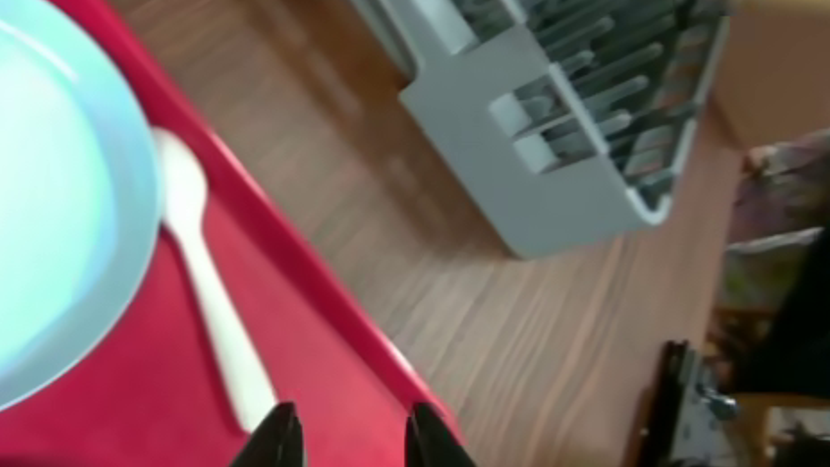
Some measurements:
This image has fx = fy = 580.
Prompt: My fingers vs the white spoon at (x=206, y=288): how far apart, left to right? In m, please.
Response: left: 0.072

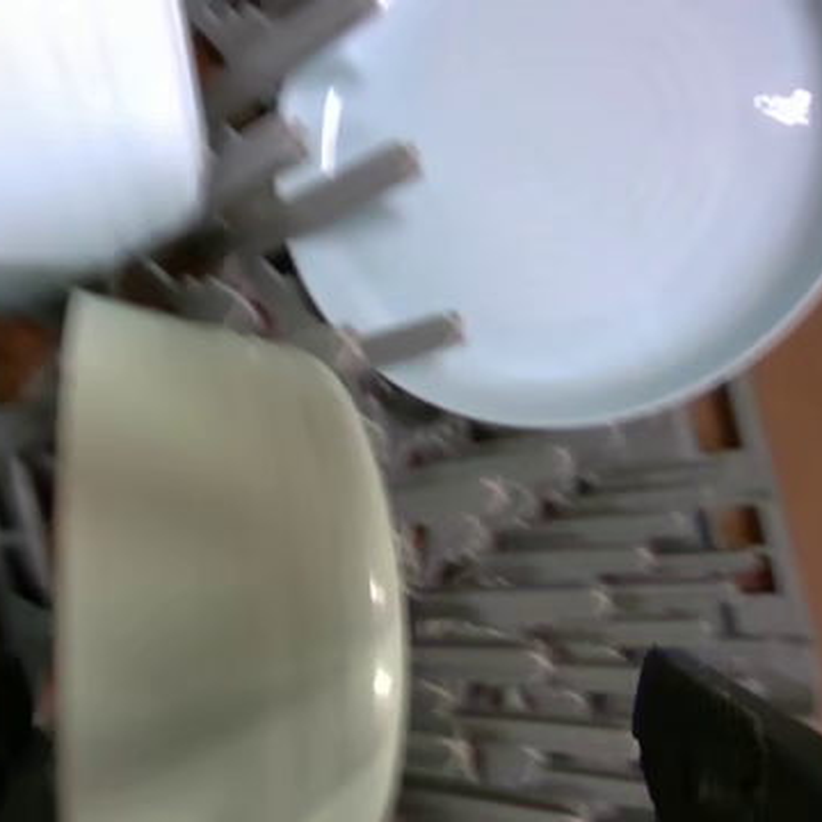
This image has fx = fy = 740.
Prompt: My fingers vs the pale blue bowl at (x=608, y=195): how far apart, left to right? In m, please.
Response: right: 0.093

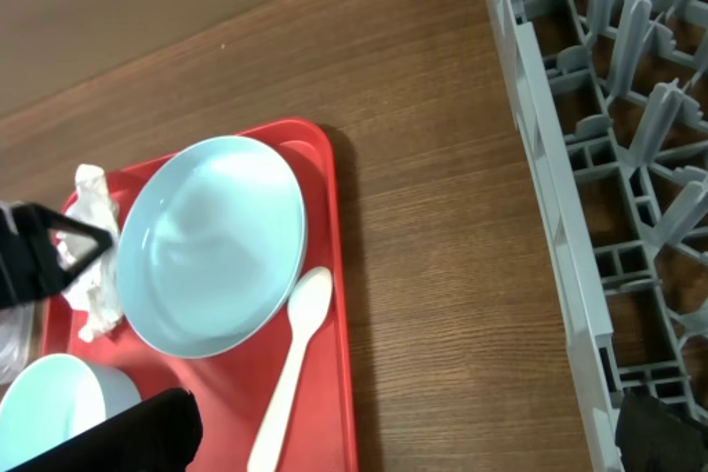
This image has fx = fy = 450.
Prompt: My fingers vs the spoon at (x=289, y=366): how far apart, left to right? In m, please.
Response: left: 0.085

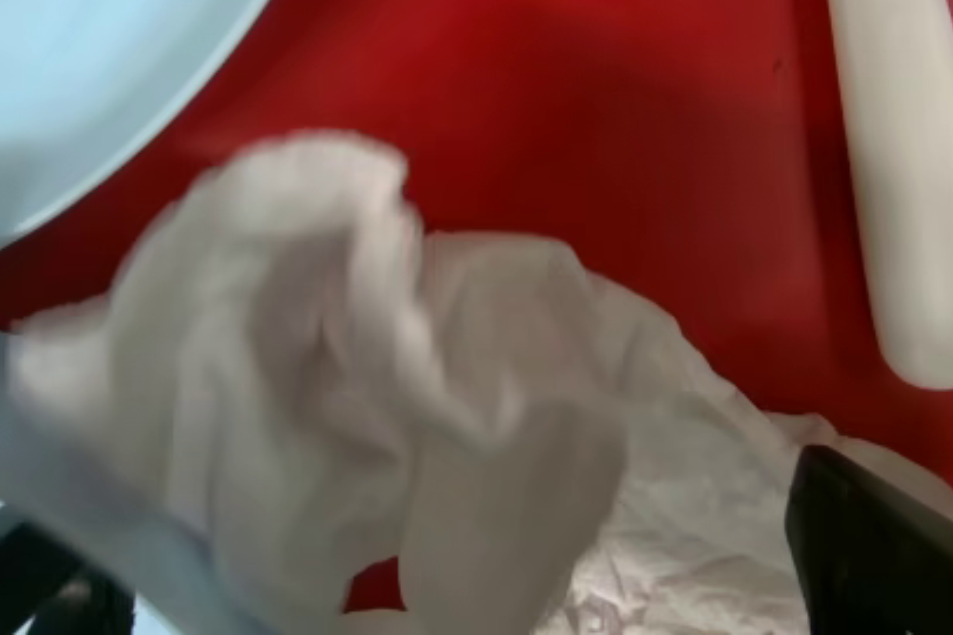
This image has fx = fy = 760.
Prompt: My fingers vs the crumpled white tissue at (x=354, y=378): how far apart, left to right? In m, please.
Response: left: 0.017

